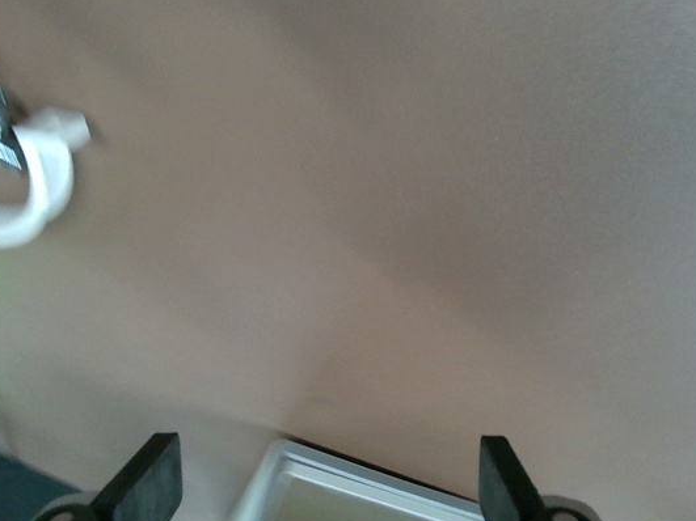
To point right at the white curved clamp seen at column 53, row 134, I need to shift 15.0 cm to the left and 12.4 cm up.
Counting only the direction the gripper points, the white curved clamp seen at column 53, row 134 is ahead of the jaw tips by 10.8 cm.
